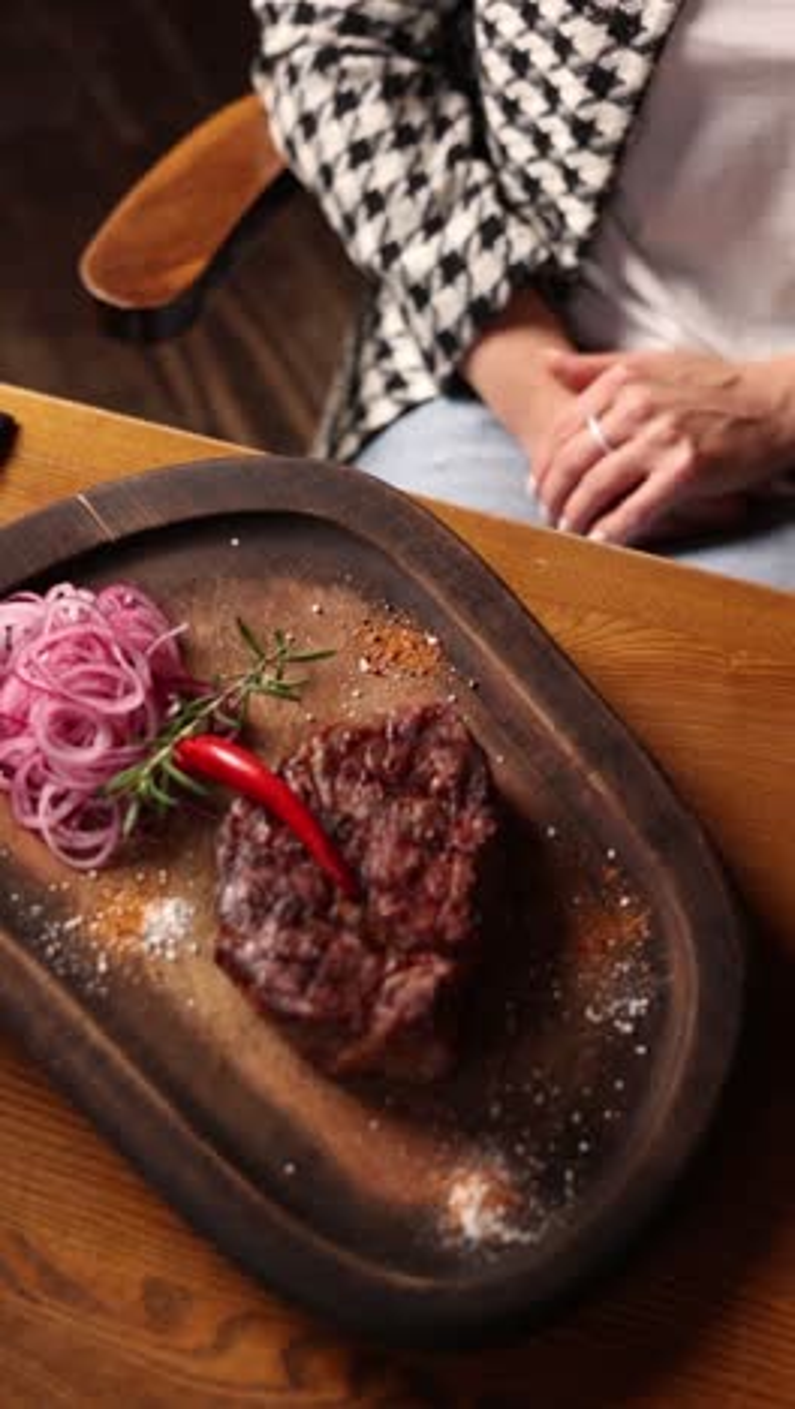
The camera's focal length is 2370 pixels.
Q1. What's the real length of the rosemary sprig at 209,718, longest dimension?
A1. 9.2 centimeters

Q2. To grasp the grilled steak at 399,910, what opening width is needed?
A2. 9.8 centimeters

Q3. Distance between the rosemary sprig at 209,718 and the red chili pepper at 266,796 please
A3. 5.4 centimeters

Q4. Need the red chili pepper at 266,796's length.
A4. 8.3 centimeters

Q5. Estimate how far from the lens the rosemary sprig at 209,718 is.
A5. 91.7 centimeters

